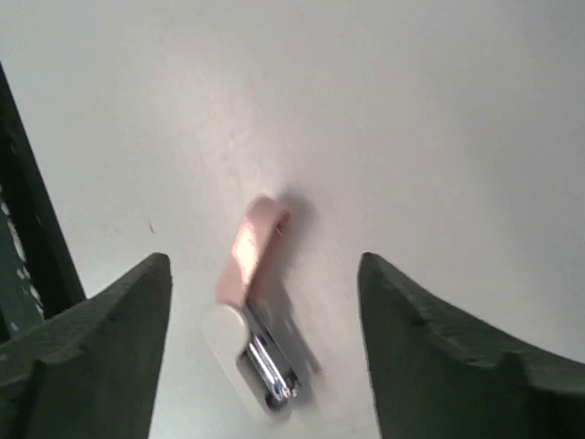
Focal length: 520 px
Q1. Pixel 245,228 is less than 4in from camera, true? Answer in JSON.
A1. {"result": false}

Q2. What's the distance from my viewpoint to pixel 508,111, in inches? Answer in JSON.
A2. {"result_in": 8.6}

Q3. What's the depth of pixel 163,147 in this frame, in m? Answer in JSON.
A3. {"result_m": 0.291}

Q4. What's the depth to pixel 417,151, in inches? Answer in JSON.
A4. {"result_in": 9.2}

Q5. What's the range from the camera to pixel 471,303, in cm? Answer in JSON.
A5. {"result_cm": 23.0}

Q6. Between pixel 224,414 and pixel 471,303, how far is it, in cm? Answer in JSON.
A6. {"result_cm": 14.8}

